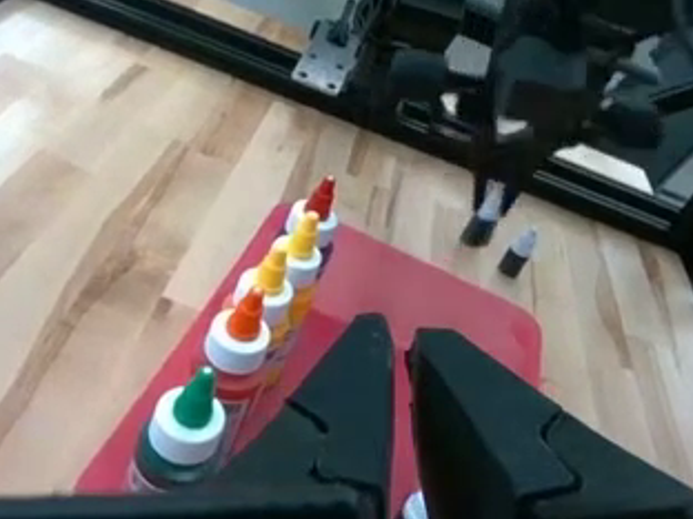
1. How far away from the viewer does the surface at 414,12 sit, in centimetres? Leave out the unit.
62.8
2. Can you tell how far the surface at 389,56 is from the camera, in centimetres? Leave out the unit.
68.3
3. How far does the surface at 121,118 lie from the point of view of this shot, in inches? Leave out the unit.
23.1
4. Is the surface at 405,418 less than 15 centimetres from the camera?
yes
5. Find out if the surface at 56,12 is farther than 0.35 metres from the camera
yes
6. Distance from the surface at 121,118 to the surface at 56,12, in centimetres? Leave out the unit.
18.2
